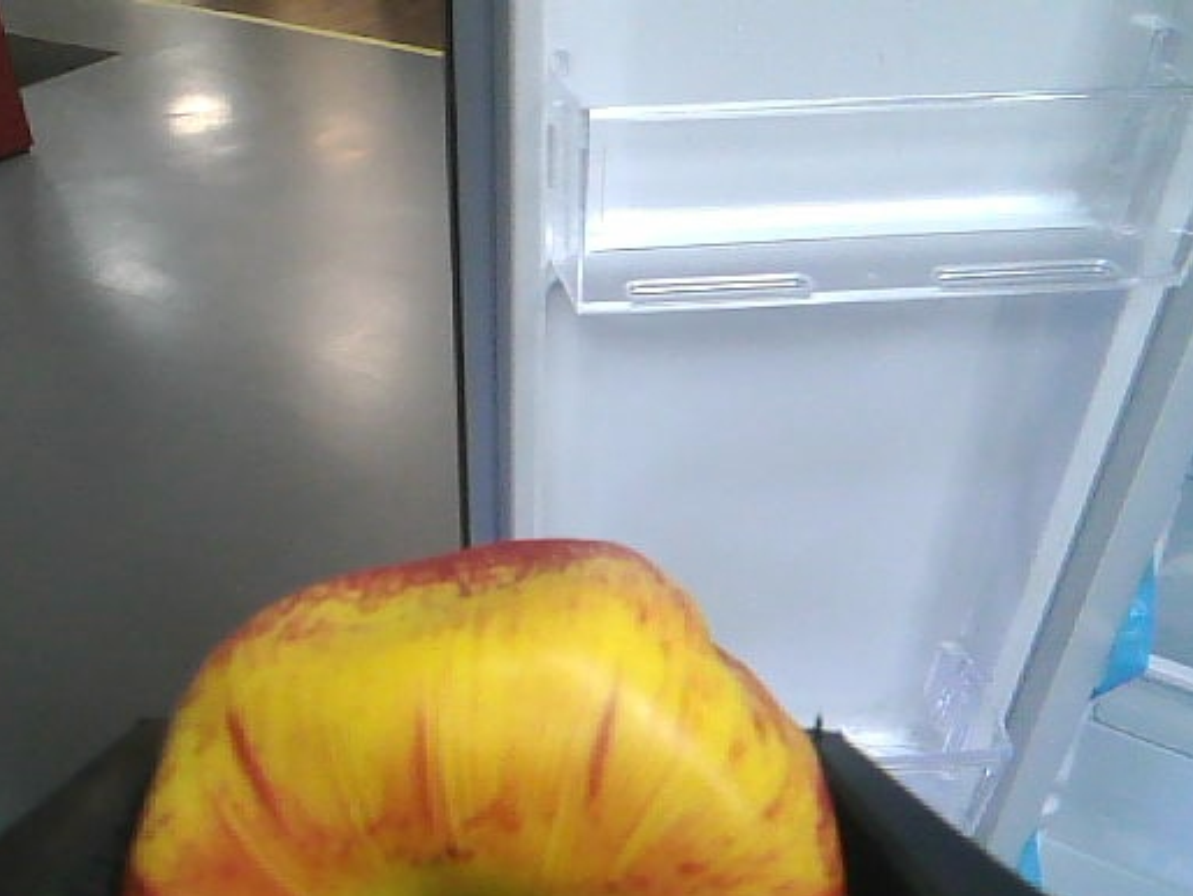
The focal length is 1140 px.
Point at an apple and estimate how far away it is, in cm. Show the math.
Position in the image: (483, 848)
Edges: (140, 827), (834, 827)
Apparent size = 834 - 140 = 694 px
Real size ~ 5.6 cm
Depth = focal length * real size / apparent size = 1140 * 5.6 / 694 = 9.2 cm
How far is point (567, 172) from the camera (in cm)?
49.7
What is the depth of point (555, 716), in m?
0.09
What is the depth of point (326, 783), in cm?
8.7
